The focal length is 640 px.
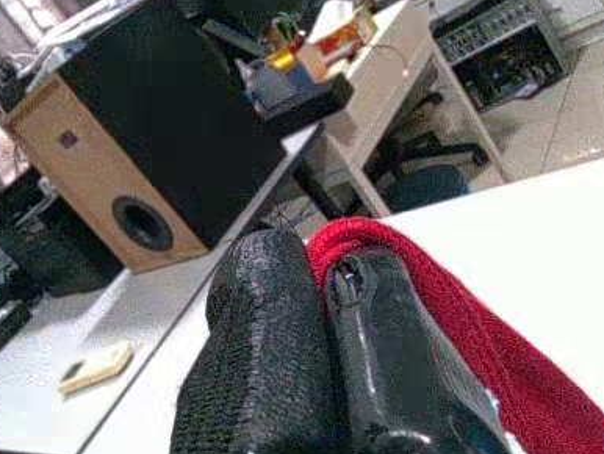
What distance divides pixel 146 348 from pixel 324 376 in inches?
30.91

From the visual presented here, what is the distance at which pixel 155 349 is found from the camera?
0.794 m

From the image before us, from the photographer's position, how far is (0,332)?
1.203 metres

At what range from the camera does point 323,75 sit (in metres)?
1.262

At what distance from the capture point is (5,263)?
4.321 ft

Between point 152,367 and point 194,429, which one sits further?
point 152,367

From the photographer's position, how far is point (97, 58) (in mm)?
849

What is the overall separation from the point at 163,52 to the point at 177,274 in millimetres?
331

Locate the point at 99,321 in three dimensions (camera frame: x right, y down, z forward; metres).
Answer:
(-0.320, 0.149, 0.979)

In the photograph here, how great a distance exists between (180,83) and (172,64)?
1.18 inches

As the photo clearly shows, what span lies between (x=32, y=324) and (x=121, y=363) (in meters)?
0.489

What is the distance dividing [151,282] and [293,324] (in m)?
0.944

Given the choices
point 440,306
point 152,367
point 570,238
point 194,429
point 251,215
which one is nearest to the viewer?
point 194,429

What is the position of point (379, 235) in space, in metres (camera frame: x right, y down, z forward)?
(0.011, 0.001, 0.095)

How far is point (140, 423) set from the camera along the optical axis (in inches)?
26.40

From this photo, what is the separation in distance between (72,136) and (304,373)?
2.955 feet

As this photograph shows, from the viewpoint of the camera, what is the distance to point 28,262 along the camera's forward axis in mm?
1188

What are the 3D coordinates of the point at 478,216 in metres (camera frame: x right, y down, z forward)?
(0.162, -0.009, 0.607)

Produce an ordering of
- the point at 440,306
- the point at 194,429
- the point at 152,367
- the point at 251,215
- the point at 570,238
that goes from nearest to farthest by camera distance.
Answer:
the point at 194,429 < the point at 440,306 < the point at 570,238 < the point at 152,367 < the point at 251,215

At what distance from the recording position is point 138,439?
64.4cm

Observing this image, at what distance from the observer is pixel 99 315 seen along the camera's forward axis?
1.005m

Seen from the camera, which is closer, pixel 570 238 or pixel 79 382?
pixel 570 238

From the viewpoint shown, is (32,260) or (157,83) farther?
(32,260)
